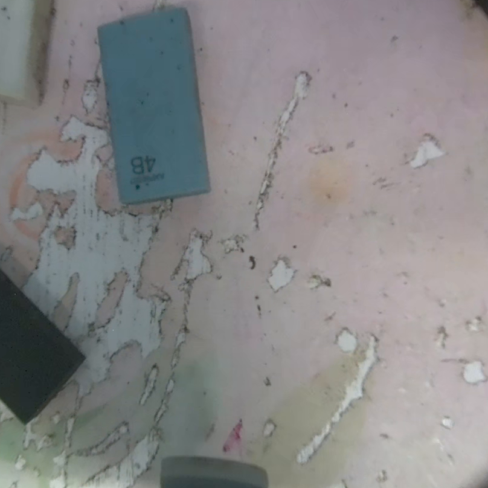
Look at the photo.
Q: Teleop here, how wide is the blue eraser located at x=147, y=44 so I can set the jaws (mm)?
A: 24 mm
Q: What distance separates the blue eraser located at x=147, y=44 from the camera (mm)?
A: 104 mm
